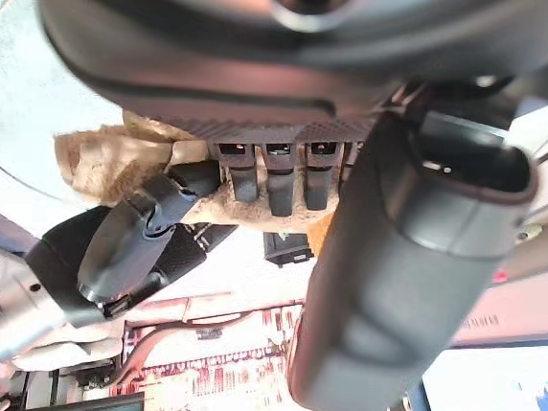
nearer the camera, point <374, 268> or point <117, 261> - point <374, 268>
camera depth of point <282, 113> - 6.5 cm
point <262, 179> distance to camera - 15.7 cm
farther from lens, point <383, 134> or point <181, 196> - point <181, 196>
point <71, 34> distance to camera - 5.0 cm
